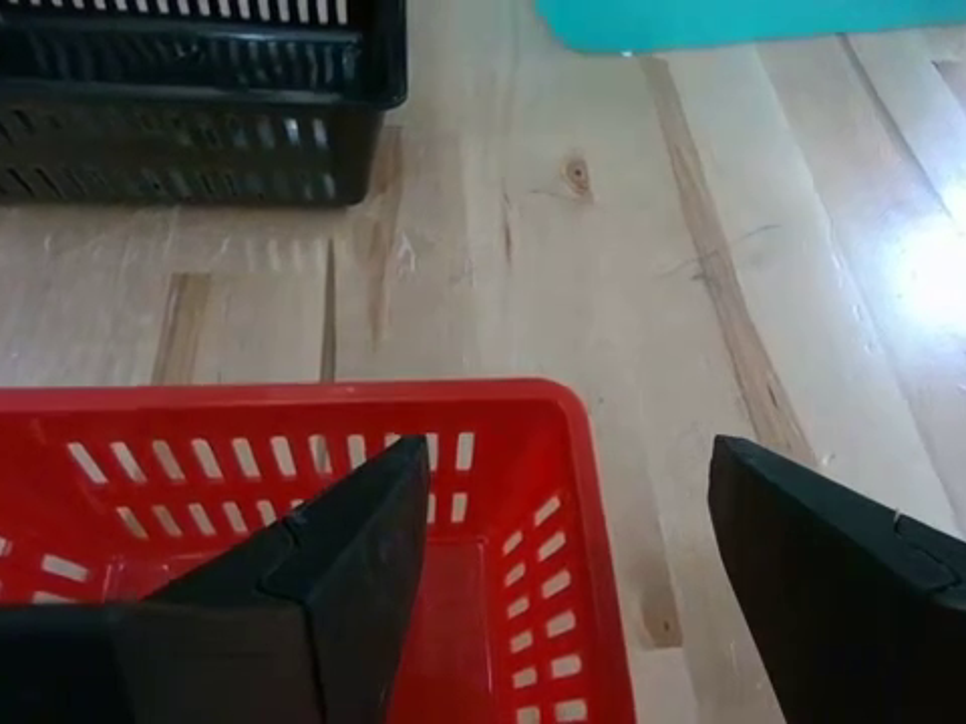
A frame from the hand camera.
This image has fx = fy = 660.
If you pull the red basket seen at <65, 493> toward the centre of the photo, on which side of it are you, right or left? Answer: right
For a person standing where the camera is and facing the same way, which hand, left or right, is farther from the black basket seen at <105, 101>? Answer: right
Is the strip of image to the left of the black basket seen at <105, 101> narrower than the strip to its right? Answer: yes
